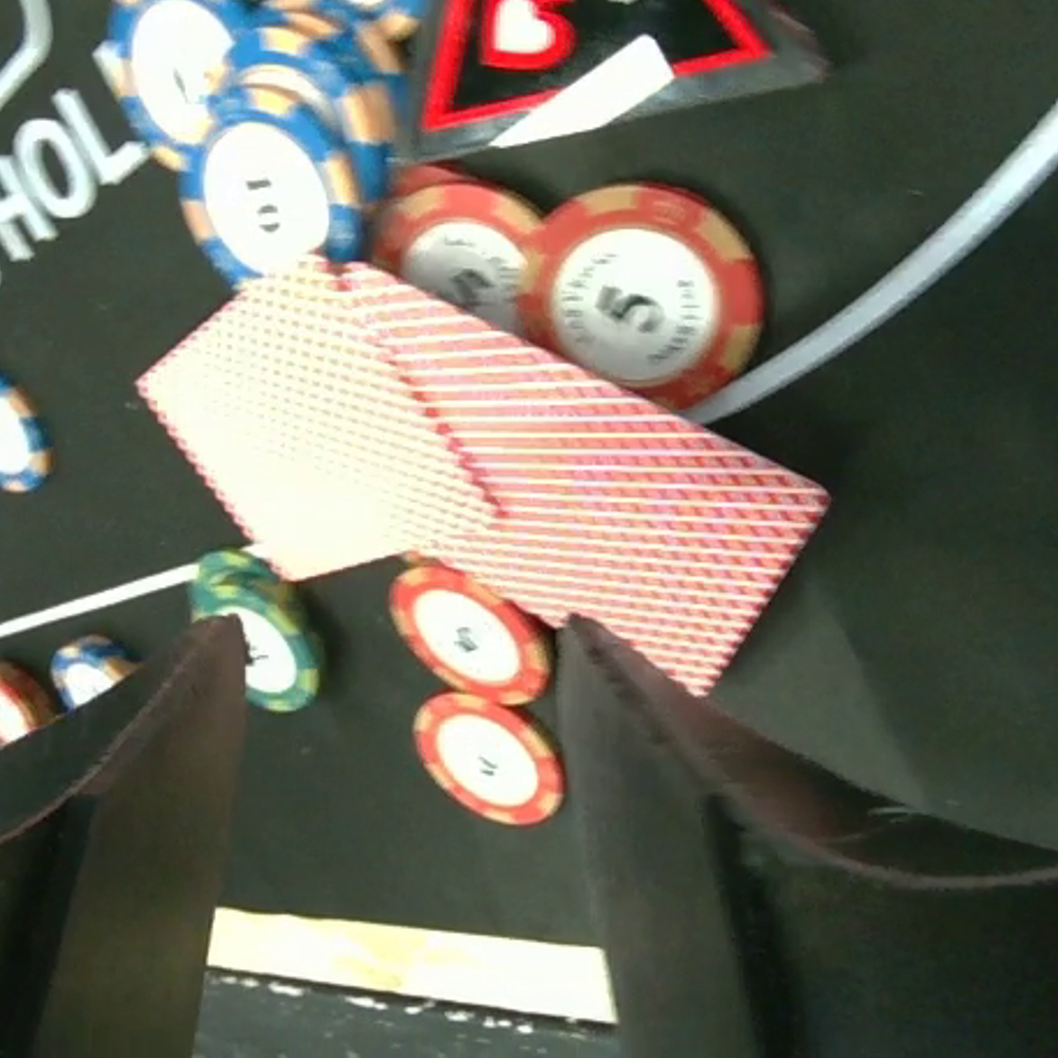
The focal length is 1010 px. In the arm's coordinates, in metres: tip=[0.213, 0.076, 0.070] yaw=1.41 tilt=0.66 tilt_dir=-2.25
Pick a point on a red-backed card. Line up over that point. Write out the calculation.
Red-backed card: pixel (658, 524)
Where the gripper would land: (560, 540)
Error right in the picture ≈ 0.019 m
Error up in the picture ≈ 0.010 m
Picture right, in the arm's axes = (cos(yaw), sin(yaw)) = (cos(1.41), sin(1.41)) = (0.160, 0.987)
Picture up, in the arm's axes = (-sin(yaw), cos(yaw)) = (-0.987, 0.160)
Move = error right × picture right + error up × picture up = 0.019 × (0.160, 0.987) + 0.010 × (-0.987, 0.160) = (-0.007, 0.020) m
Target = tip + move = (0.213, 0.076) + (-0.007, 0.020) = (0.206, 0.096) m
Distance to move = √((-0.007)² + 0.020²) = 0.021 m
Lined up before moving (within 0.02 m)? 0.021 ≥ 0.02, so no
